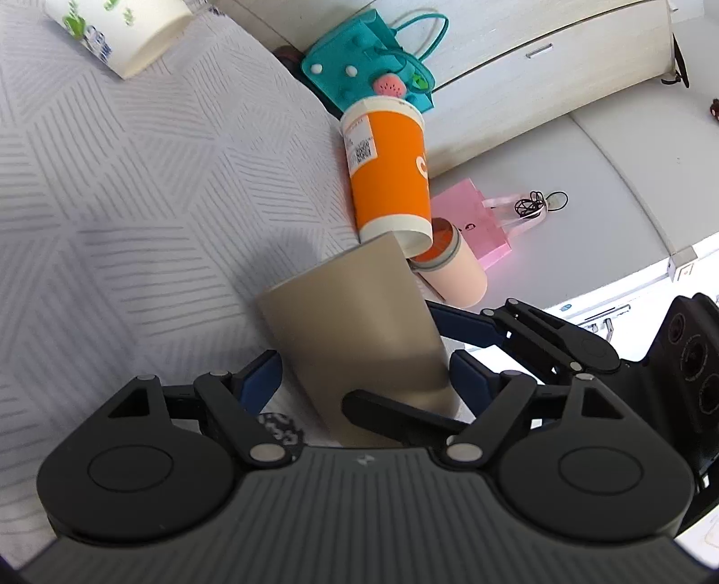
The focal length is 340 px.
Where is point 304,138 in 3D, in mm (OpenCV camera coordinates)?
(-50, -116, 261)

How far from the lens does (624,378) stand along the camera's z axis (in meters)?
0.14

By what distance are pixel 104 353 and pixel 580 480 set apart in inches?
5.68

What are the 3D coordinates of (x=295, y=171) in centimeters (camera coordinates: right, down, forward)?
(-5.1, -7.8, 23.5)

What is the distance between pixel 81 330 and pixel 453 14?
989 mm

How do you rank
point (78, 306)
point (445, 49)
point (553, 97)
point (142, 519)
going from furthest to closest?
1. point (553, 97)
2. point (445, 49)
3. point (78, 306)
4. point (142, 519)

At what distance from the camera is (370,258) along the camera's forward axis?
0.412 feet

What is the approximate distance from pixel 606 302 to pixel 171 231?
3.269ft

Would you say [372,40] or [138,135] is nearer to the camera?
[138,135]

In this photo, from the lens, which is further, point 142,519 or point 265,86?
point 265,86

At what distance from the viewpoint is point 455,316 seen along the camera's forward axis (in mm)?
180

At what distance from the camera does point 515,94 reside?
90.5cm

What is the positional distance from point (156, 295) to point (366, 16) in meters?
0.80

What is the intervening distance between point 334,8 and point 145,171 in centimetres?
81.5

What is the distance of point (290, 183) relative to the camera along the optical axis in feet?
0.74

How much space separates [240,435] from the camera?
66mm

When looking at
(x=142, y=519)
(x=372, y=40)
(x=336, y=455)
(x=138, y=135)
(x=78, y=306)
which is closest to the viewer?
(x=142, y=519)

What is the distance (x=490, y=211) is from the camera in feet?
3.18

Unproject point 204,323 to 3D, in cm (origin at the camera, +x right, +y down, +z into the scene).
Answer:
(-7.1, 2.0, 13.6)

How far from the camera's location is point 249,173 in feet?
0.63

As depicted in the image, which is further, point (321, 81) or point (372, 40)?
point (321, 81)

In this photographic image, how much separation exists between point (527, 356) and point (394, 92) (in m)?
0.69

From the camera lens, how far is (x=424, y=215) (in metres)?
0.26
